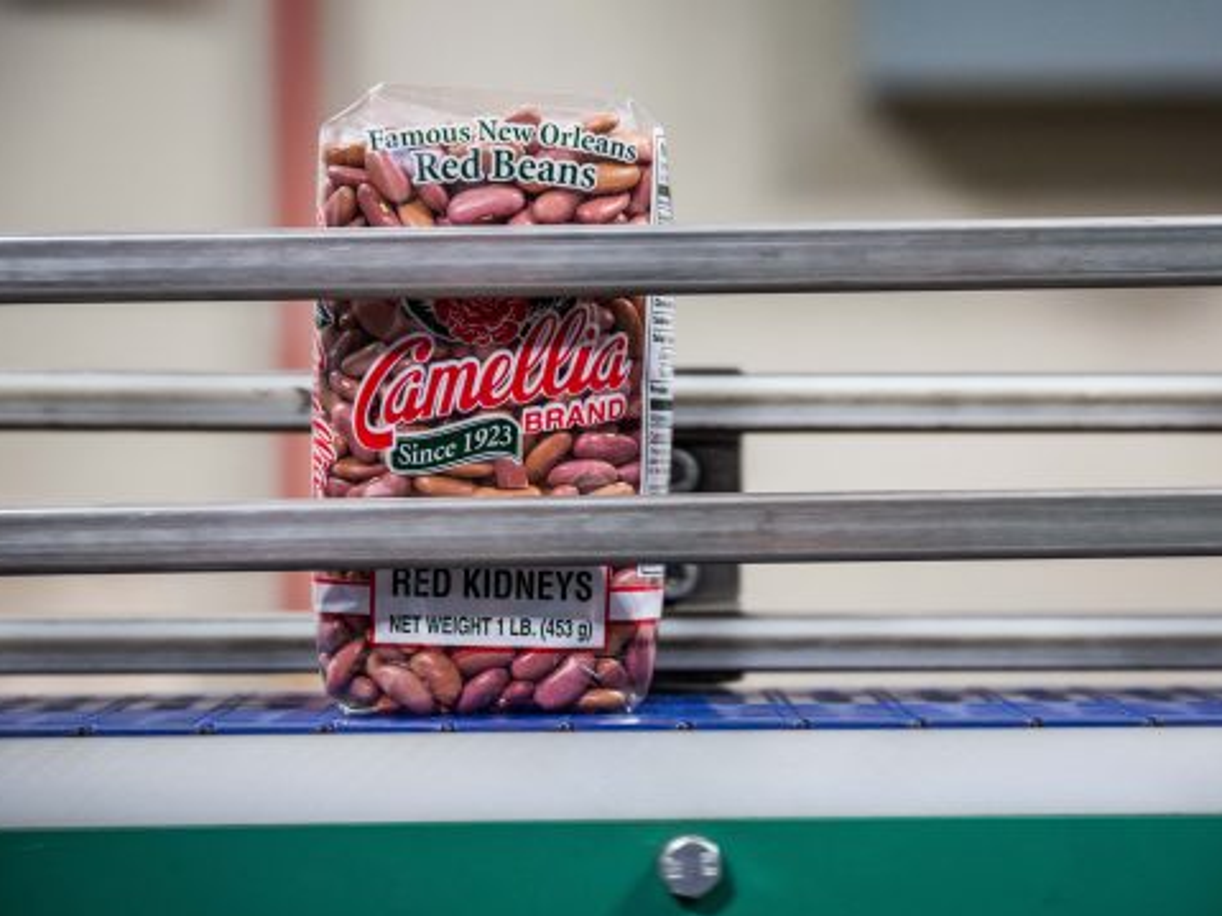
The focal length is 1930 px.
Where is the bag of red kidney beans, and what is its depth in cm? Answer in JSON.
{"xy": [491, 401], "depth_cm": 54.8}
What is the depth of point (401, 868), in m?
0.51
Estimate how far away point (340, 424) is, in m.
0.55
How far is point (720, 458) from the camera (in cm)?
70.2
